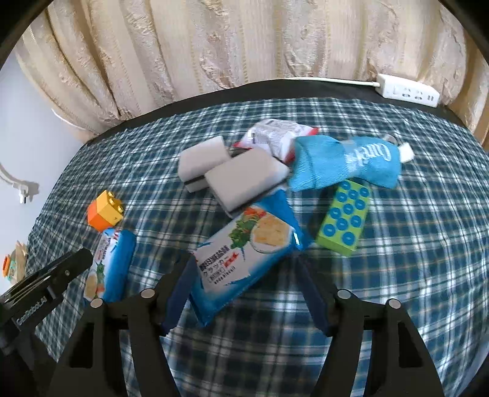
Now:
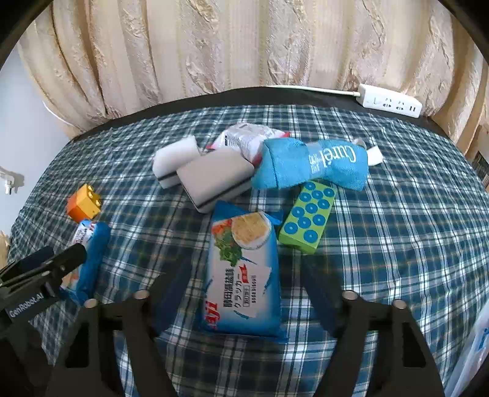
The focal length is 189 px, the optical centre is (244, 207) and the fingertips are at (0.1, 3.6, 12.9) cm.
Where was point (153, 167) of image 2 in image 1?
[178, 170]
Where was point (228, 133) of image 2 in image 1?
[256, 131]
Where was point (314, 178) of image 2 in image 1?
[348, 177]
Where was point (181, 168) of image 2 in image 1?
[210, 171]
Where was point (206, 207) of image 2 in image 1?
[239, 212]
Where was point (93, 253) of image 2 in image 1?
[119, 262]
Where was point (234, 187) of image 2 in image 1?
[269, 190]
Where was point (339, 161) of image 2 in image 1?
[375, 159]
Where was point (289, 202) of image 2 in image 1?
[324, 203]
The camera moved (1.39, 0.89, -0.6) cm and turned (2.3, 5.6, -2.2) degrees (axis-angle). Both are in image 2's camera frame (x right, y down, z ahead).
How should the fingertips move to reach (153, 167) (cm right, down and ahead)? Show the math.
Same point in image 1: (178, 170)
Lens distortion: too large to triangulate
Depth ≈ 17.3 cm
Right of the camera ≈ -9.3 cm
Down from the camera ≈ -4.0 cm
Offset = (right, down, depth) - fingertips = (-9.3, -4.0, 17.3) - (0.1, 3.6, 12.9) = (-9.4, -7.6, 4.4) cm
Between the fingers? no
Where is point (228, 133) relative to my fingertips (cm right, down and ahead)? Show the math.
Same point in image 1: (256, 131)
Lens distortion: too large to triangulate
Depth ≈ 19.7 cm
Right of the camera ≈ -1.8 cm
Down from the camera ≈ -8.1 cm
Offset = (right, down, depth) - fingertips = (-1.8, -8.1, 19.7) - (0.1, 3.6, 12.9) = (-1.9, -11.7, 6.8) cm
Between the fingers? no
